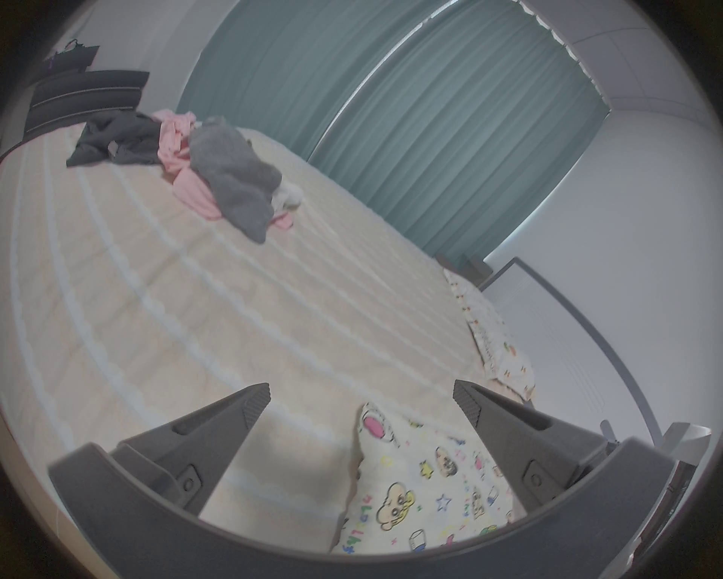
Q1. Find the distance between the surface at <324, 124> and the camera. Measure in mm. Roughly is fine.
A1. 1143

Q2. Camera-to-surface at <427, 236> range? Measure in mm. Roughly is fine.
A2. 1532

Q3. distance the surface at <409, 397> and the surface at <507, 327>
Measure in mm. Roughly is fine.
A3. 1007

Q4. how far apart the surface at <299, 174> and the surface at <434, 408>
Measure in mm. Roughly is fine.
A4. 958

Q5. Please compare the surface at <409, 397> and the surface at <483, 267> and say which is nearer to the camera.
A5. surface at <409, 397>

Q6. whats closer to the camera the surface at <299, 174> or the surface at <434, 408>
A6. surface at <434, 408>

